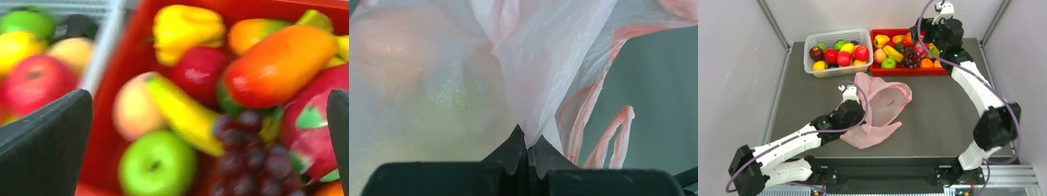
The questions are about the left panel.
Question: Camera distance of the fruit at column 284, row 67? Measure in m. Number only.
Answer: 0.342

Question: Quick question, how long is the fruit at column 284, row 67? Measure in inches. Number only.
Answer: 4.3

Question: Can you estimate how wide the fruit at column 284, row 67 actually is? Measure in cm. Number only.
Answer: 5.7

